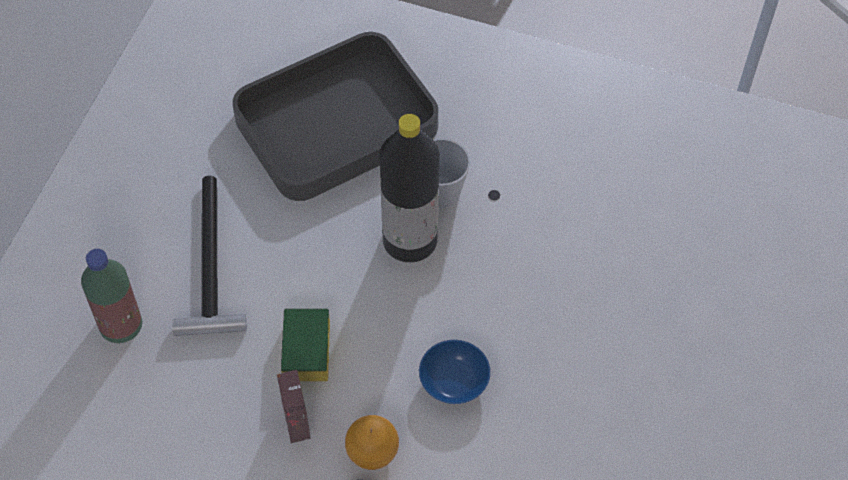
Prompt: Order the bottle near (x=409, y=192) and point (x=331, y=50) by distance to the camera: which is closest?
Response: Comparing how far the bottle near (x=409, y=192) and point (x=331, y=50) are from the camera, the nearer is the bottle near (x=409, y=192).

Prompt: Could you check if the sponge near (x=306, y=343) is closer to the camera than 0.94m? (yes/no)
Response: No.

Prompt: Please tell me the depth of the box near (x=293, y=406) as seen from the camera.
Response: From the viewpoint of this photo, the box near (x=293, y=406) is 2.0m away.

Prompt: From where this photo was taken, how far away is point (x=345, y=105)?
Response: The camera depth at point (x=345, y=105) is 2.4m.

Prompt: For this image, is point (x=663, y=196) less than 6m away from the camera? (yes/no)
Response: Yes.

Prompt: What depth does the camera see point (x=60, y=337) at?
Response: Relative to the camera, point (x=60, y=337) sits at a depth of 2.2m.

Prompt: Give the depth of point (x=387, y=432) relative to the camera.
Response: Point (x=387, y=432) appears at a camera distance of 2.0m.

